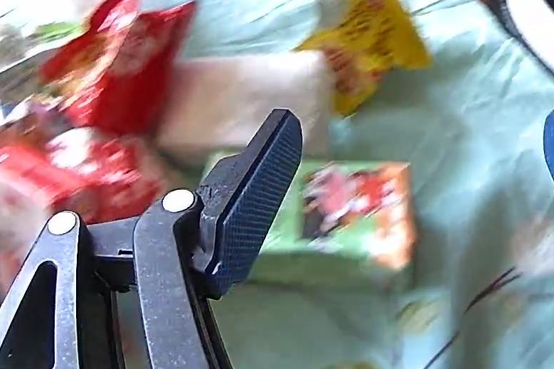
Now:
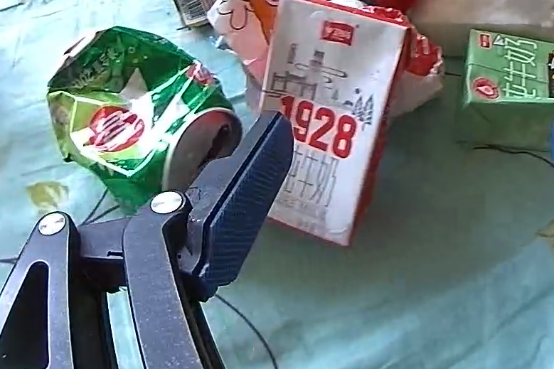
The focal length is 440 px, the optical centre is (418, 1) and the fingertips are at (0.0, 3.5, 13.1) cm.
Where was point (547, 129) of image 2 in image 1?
[305, 270]
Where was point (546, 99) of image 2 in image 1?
[290, 243]
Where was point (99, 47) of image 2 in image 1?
out of view
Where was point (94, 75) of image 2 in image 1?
out of view
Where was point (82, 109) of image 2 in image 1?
out of view
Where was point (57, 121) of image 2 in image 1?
out of view
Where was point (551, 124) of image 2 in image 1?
[304, 266]
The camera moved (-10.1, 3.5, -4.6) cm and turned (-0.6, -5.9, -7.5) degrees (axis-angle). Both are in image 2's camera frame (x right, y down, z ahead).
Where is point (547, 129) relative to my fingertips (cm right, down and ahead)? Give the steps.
Match in image 1: (305, 270)
Lens distortion: too large to triangulate
Estimated depth ≈ 19.1 cm
Right of the camera ≈ 6.0 cm
Down from the camera ≈ 5.9 cm
From the fingertips = (right, down, depth) − fingertips = (6.0, 5.9, 19.1) − (0.0, 3.5, 13.1) = (6.0, 2.4, 6.0) cm
Between the fingers? no
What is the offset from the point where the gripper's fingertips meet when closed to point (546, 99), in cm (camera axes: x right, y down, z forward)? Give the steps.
Match in image 1: (290, 243)
Lens distortion: too large to triangulate
Estimated depth ≈ 18.2 cm
Right of the camera ≈ 5.6 cm
Down from the camera ≈ 4.3 cm
From the fingertips = (right, down, depth) − fingertips = (5.6, 4.3, 18.2) − (0.0, 3.5, 13.1) = (5.6, 0.8, 5.1) cm
Between the fingers? no
